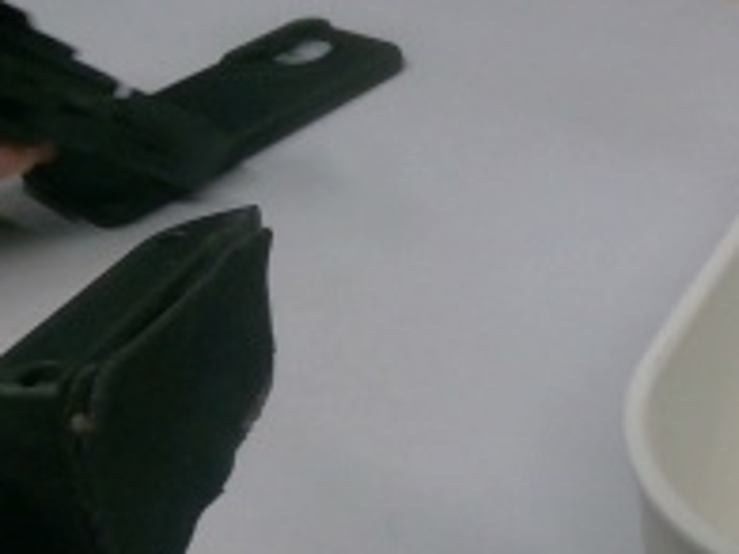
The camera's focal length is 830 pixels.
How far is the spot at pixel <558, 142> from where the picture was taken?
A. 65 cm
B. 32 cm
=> B
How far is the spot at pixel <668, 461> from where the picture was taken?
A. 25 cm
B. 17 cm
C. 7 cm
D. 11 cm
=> D
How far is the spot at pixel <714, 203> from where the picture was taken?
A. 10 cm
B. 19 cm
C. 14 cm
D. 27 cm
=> D
